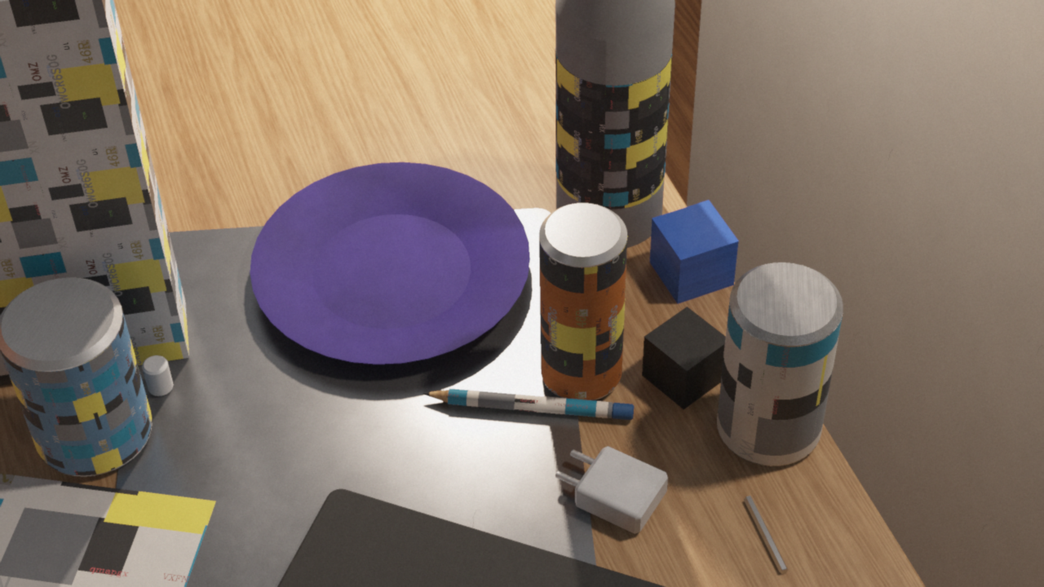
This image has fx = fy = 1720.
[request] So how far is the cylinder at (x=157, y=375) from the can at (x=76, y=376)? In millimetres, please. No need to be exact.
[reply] 102 mm.
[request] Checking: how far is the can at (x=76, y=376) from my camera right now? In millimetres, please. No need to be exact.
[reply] 1005 mm.
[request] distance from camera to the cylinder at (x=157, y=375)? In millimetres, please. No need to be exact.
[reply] 1103 mm.
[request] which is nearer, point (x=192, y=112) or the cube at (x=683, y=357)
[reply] The cube at (x=683, y=357).
